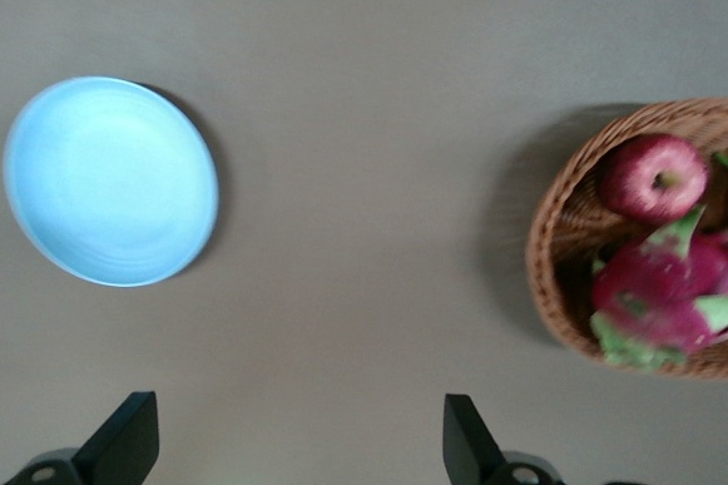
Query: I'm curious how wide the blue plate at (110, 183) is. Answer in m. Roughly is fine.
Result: Around 0.20 m.
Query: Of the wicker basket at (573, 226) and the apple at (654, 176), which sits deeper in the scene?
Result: The wicker basket.
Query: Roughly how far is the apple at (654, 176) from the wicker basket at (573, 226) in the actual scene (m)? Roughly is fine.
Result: Around 0.10 m.
